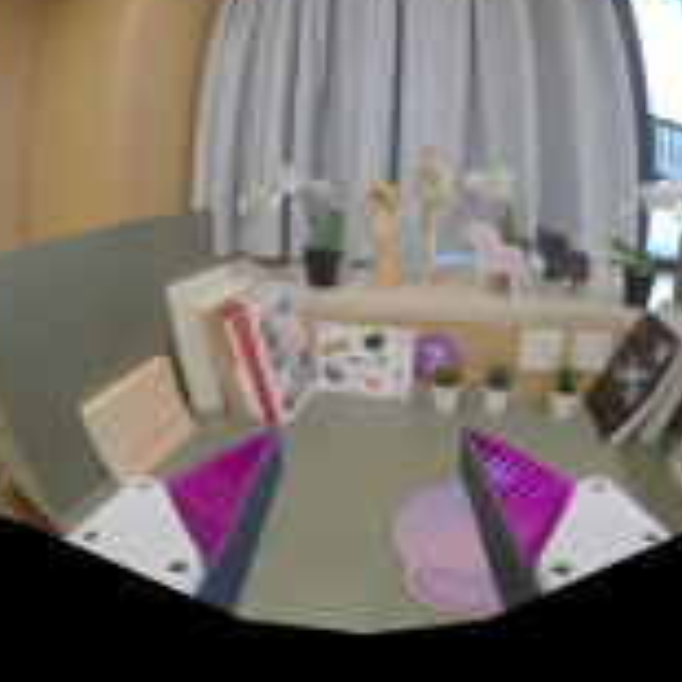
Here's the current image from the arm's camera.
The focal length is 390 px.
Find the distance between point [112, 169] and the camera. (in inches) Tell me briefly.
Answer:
Somewhere near 32.1 inches.
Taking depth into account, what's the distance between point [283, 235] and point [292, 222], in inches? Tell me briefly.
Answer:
Estimated: 1.8 inches.
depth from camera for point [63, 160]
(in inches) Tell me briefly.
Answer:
Around 32.9 inches.
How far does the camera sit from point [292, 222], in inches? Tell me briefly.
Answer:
42.2 inches, roughly.
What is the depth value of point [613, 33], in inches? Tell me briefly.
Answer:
Around 24.9 inches.
